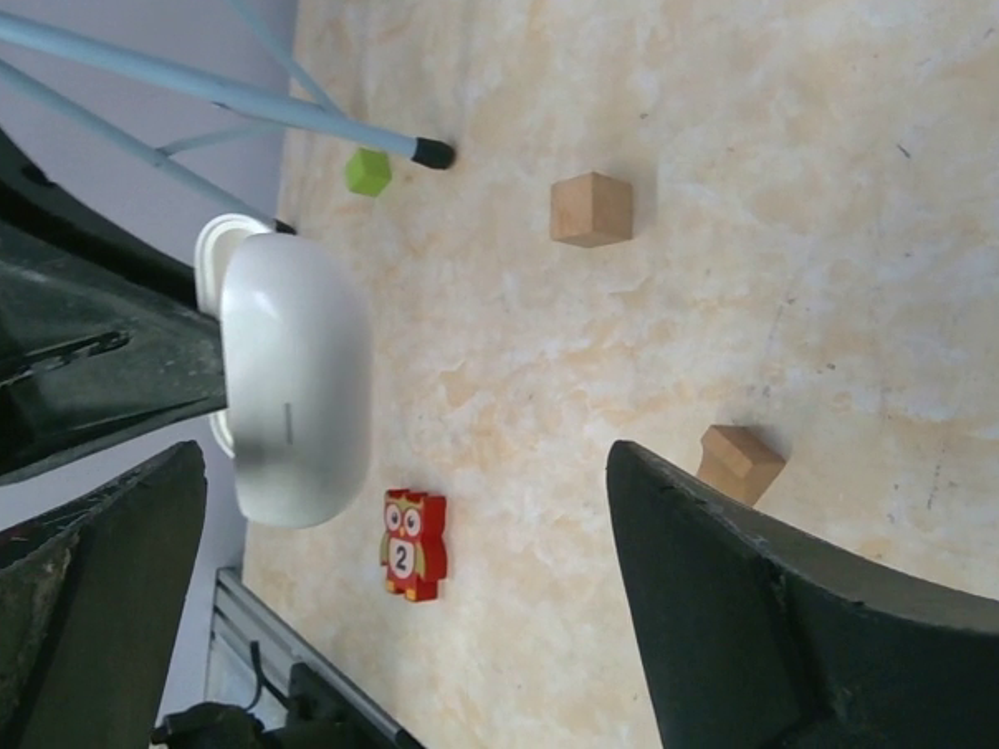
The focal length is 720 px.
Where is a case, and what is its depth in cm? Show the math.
Pixel: (293, 369)
Edge pixels: (275, 229), (306, 527)
Span in the image = √((306 - 275)² + (527 - 229)²) = 300 px
Actual span ≈ 6.3 cm
Depth = focal length · actual span / span in the image = 720 · 6.3 / 300 = 15.1 cm
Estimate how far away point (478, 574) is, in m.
0.447
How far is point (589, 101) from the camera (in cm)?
39.9
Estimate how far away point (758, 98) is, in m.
0.316
